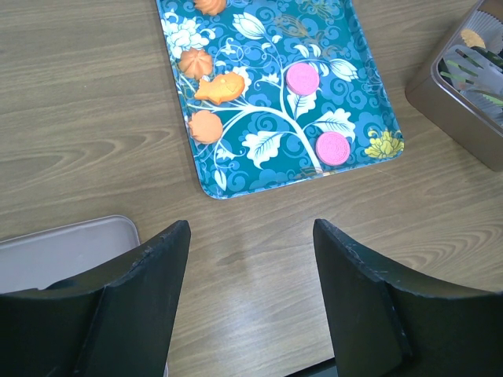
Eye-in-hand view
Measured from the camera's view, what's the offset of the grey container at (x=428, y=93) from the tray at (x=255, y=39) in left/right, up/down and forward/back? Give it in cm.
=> right: 22.4; down: 7.4; back: 0.8
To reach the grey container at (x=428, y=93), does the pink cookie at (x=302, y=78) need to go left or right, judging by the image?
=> right
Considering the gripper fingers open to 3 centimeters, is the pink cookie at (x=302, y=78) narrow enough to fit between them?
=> No
